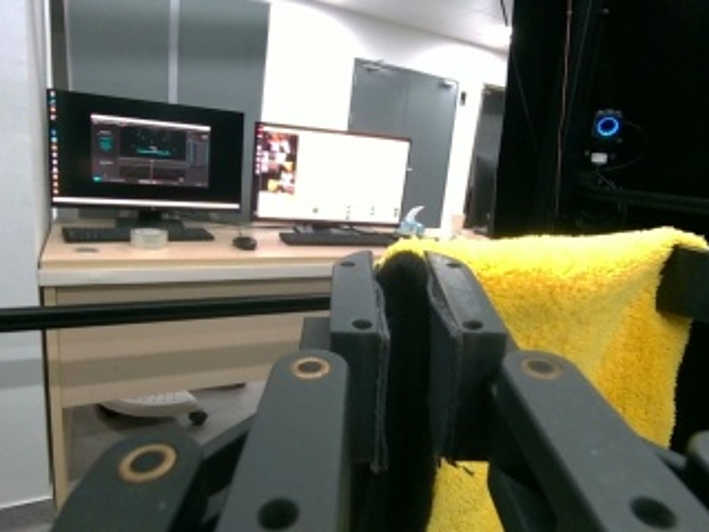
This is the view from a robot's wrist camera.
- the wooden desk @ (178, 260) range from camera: 132 centimetres
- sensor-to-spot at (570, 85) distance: 137 centimetres
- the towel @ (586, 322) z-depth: 14 centimetres
